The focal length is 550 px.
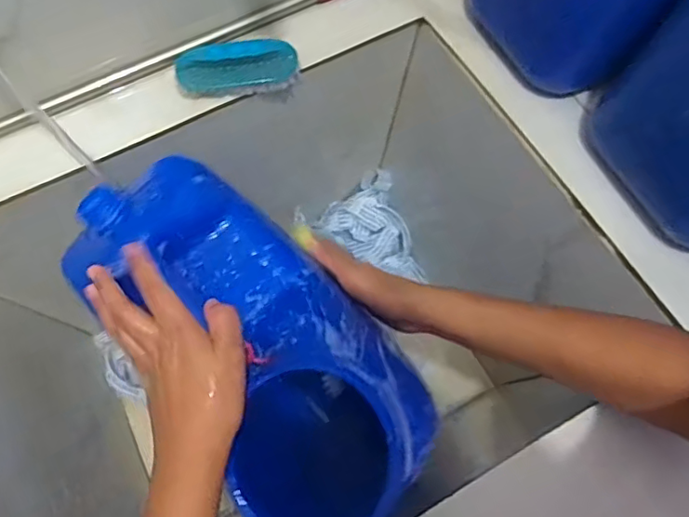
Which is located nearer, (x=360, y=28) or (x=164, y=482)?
(x=164, y=482)

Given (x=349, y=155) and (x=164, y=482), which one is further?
(x=349, y=155)

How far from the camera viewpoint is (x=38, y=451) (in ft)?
1.896

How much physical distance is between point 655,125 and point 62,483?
66.2 centimetres

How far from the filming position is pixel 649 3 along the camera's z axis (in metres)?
0.411

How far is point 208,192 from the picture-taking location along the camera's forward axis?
17.83 inches

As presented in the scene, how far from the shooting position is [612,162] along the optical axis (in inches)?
20.89

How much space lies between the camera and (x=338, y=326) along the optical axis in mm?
425

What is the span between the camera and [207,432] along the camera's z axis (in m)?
0.347

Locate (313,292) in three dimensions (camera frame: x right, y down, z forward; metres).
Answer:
(-0.026, 0.025, 0.437)

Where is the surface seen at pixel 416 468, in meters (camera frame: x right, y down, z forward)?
(0.046, 0.140, 0.397)

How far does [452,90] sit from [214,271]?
1.157 ft

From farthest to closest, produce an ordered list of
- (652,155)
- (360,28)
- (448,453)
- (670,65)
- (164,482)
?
(448,453) → (360,28) → (652,155) → (670,65) → (164,482)

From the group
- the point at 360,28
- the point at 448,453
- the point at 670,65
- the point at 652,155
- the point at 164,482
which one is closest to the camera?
the point at 164,482

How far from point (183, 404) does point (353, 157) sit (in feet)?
2.011

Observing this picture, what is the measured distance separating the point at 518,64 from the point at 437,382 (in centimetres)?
51.2

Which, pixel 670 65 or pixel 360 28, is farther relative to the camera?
pixel 360 28

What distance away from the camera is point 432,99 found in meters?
0.675

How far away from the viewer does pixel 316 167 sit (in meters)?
0.883

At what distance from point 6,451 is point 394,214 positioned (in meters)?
0.609

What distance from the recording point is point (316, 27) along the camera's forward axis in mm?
594

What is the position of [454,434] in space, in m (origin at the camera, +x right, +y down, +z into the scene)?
(0.158, 0.258, 0.876)

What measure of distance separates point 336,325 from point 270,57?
0.944ft
